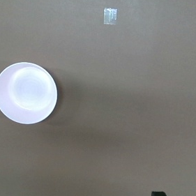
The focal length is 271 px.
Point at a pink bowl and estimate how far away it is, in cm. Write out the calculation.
Pixel: (26, 93)
Edges: (25, 62), (25, 123)
Size in the image = 123 - 62 = 61 px
Real size ≈ 12.5 cm
Distance = focal length · real size / size in the image = 271 · 12.5 / 61 = 55.5 cm
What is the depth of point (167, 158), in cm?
59.1
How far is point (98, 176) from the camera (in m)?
0.60
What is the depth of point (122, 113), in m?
0.57
